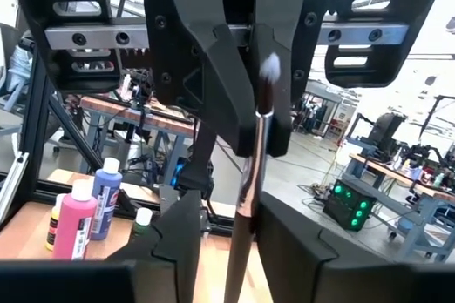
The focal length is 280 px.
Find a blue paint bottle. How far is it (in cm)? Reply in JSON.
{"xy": [106, 175], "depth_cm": 52.6}
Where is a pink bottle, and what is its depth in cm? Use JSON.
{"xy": [79, 203], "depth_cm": 40.9}
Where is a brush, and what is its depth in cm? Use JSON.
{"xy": [269, 70], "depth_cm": 6.7}
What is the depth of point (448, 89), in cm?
357.4
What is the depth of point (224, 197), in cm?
322.7
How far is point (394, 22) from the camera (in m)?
0.137
